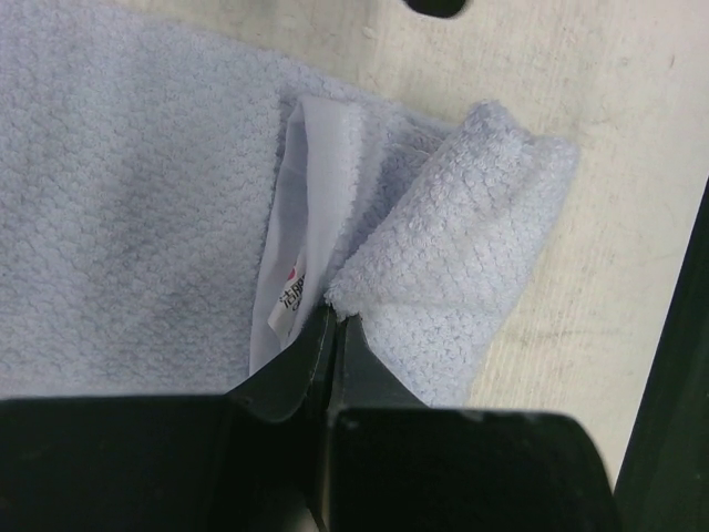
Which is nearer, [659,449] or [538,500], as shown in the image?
[538,500]

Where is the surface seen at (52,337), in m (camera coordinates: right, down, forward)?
(-0.092, 0.020, 0.132)

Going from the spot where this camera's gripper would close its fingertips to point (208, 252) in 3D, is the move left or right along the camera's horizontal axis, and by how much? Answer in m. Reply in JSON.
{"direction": "left", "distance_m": 0.043}

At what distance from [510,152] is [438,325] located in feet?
0.195

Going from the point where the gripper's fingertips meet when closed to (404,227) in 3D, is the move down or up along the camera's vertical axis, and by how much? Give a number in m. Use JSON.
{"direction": "up", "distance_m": 0.030}

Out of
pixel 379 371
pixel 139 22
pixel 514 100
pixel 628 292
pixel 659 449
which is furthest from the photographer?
pixel 659 449

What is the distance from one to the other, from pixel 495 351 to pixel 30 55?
20.3 centimetres

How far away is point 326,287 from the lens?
0.455 feet

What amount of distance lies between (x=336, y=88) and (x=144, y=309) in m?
0.099

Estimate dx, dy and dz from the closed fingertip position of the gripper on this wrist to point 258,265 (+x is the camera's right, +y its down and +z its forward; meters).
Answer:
(-0.028, -0.019, 0.004)

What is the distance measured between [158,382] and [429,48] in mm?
155

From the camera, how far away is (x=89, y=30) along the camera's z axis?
12.0cm

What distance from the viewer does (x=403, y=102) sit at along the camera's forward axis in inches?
6.40

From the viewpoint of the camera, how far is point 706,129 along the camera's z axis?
233 mm

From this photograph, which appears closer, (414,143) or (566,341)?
(414,143)

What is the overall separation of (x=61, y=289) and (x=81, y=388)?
3.3 centimetres

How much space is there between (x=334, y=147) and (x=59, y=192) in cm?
8.2

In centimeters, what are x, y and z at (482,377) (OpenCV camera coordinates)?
(6.2, 5.0, 20.5)

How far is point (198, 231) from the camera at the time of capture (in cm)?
14.3

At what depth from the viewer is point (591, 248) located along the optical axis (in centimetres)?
21.7

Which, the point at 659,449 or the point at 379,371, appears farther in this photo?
the point at 659,449

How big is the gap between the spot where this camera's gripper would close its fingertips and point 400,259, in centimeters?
3.4

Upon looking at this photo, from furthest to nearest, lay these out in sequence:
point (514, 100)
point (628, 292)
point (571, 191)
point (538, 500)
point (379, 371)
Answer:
point (628, 292) → point (571, 191) → point (514, 100) → point (379, 371) → point (538, 500)

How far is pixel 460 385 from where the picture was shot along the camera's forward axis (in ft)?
0.525

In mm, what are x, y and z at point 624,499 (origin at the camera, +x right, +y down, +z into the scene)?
(173, 145, 274)

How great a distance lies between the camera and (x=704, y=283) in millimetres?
260

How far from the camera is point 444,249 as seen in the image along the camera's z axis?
0.134m
